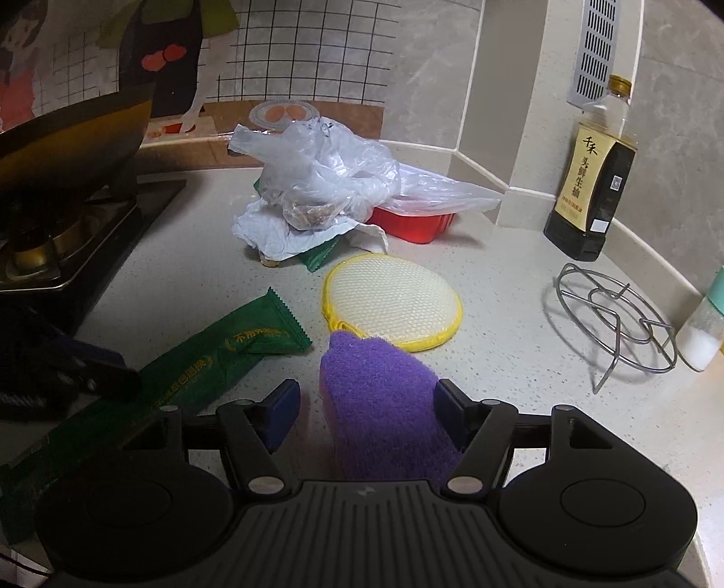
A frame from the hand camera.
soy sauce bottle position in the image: x=593, y=181
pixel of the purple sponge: x=385, y=407
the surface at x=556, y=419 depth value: 80 mm
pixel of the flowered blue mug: not in the image
